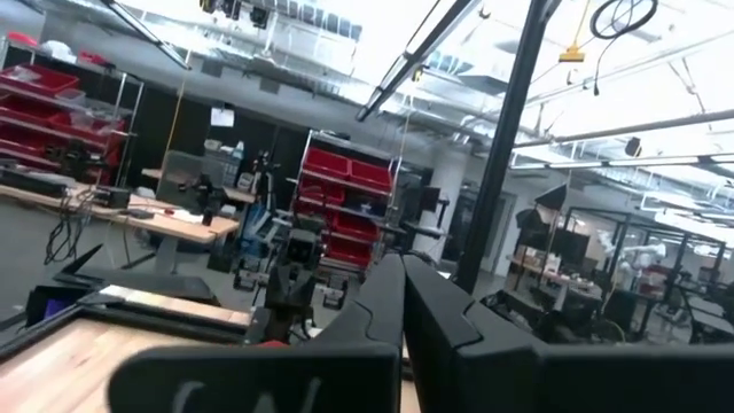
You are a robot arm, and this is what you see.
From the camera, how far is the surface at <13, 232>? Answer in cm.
It's roughly 333.3 cm from the lens.
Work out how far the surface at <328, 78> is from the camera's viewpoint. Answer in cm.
Estimated at 537.7 cm.
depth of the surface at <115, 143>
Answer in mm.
Looks like 4908 mm.
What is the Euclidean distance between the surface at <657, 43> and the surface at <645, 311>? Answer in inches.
Looks like 117.8 in.
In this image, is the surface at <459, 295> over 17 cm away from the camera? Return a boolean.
false
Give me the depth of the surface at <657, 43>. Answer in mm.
Somewhere near 3625 mm.
